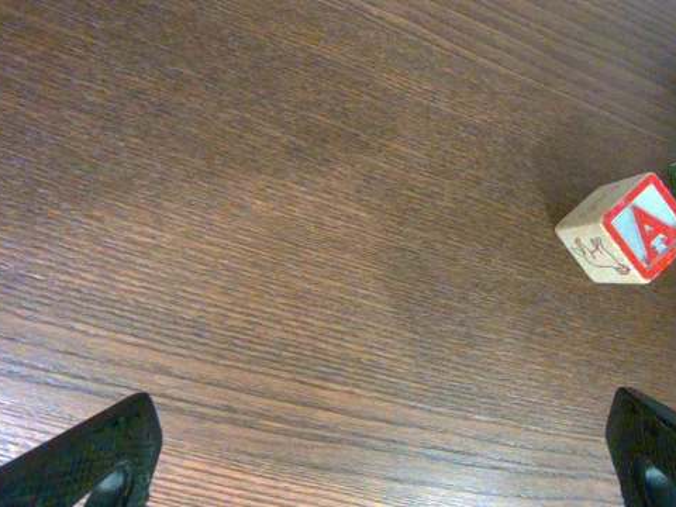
(1) Measure the sideways offset of the block near <626, 233> from the jaws.
Solution: 8.5 cm to the right
(2) How deep is the block near <626, 233> relative to the fingertips, in the gripper's pointing direction?
Solution: about 7.7 cm
(3) Quick one: in the hand's frame, is the block near <626, 233> up or down from the tool line, and how far?
Solution: 0.8 cm up
